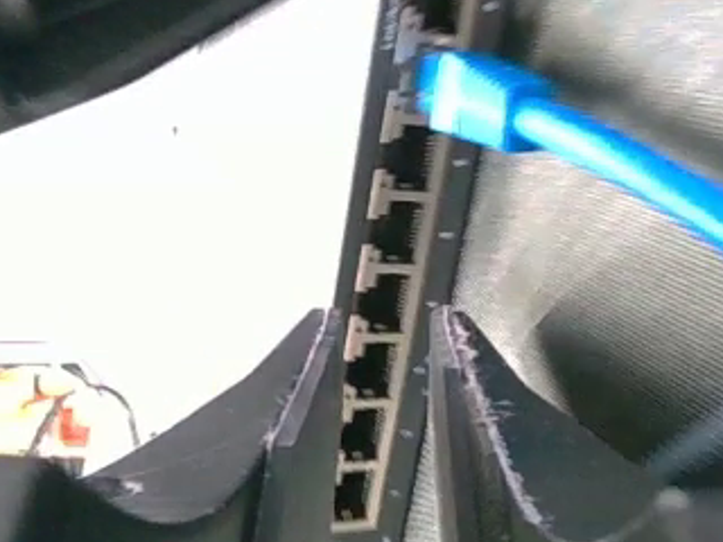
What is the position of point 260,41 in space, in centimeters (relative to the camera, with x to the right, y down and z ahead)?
(-4.0, -9.1, 34.7)

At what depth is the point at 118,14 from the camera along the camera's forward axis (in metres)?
0.088

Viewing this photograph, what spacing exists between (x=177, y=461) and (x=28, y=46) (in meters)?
0.042

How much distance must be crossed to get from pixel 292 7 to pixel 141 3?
0.225 metres

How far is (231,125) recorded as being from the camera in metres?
0.393

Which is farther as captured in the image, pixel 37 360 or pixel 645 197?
pixel 37 360

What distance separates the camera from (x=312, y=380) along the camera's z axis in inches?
4.28

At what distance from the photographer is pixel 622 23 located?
4.91 inches

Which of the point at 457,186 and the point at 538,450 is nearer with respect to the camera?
the point at 538,450

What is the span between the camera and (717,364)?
0.106m

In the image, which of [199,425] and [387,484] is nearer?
[199,425]

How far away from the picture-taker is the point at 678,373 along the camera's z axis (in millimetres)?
113

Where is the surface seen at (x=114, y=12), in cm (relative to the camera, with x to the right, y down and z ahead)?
(-2.5, -2.6, 8.9)

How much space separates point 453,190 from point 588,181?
0.037 meters

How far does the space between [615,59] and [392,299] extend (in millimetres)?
66

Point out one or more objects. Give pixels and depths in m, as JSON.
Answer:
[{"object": "switch", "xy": [394, 353], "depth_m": 0.176}, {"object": "blue plug", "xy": [464, 95], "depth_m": 0.136}]

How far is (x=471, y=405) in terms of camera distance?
10.6 cm

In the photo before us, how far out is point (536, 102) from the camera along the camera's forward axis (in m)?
0.124
